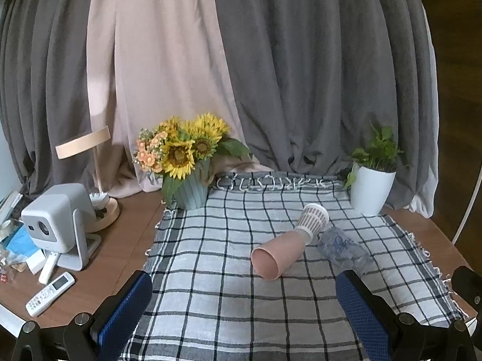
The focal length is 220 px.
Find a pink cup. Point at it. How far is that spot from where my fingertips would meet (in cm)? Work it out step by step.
Where the fingertips would meet: at (243, 266), depth ≈ 13.1 cm
Pink cup: at (279, 253), depth ≈ 41.5 cm
Ahead = object depth - fingertip depth = 41.5 - 13.1 = 28.4 cm
Right of the fingertips ≈ 6.8 cm
Down from the fingertips ≈ 4.9 cm
Distance = √(ahead² + right² + down²) = √(28.4² + 6.8² + 4.9²) = 29.6 cm
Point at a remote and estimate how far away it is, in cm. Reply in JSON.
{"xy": [68, 280], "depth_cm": 38.9}
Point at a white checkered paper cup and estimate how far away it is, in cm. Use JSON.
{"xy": [314, 218], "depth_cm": 51.8}
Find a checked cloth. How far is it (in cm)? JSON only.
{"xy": [217, 328], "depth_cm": 34.2}
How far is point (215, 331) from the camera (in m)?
0.34
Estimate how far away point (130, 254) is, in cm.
50.3
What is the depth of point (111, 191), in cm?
75.9
